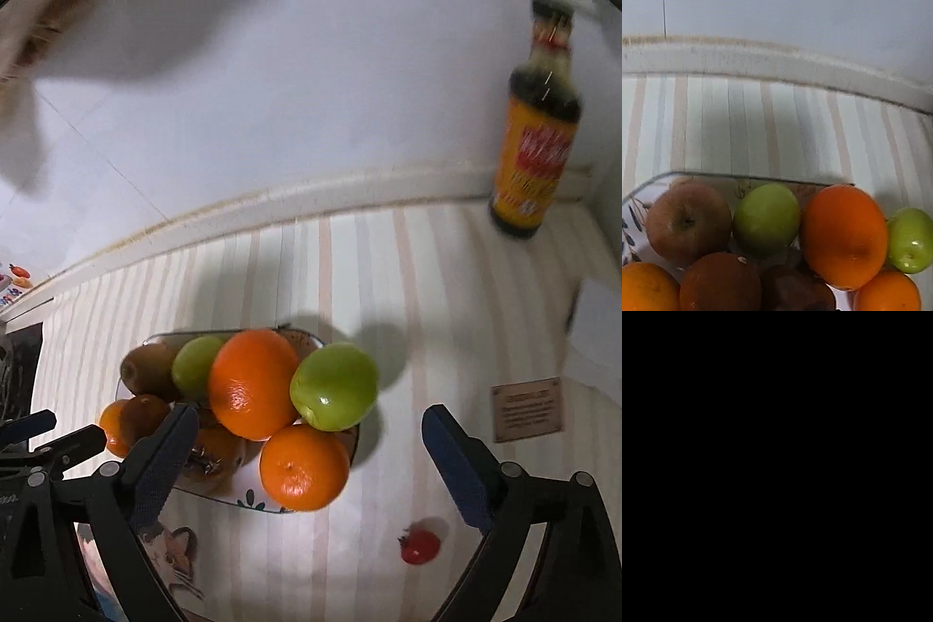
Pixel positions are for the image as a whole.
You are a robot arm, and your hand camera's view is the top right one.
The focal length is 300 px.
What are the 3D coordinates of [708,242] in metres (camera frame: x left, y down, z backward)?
(0.046, 0.058, -0.190)

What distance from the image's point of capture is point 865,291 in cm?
21.8

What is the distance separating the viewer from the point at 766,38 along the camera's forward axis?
0.314 m

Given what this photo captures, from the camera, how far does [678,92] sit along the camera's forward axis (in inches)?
12.26

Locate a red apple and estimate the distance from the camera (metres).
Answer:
(689, 223), 0.184 metres

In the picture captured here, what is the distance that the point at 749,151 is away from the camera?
302 mm

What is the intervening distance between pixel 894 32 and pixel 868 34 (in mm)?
34

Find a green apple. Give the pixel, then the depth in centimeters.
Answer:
[766, 220], 21.4 centimeters

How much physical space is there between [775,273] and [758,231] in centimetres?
3.3

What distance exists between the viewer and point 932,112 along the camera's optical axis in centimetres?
43.5

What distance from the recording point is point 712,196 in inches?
7.98

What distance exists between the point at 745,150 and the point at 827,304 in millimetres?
169

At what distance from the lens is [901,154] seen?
0.372 m

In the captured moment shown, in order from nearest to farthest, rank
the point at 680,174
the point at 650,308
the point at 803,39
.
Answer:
the point at 650,308 → the point at 680,174 → the point at 803,39

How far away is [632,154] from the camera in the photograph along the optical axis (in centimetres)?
26.4

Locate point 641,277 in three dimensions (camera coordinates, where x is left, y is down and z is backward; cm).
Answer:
(8.7, 7.8, -16.5)

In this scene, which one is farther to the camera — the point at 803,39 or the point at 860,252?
the point at 803,39

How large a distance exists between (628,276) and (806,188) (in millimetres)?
170

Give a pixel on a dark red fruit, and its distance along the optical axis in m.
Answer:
(795,308), 0.178 m

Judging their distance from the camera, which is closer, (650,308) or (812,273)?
(650,308)
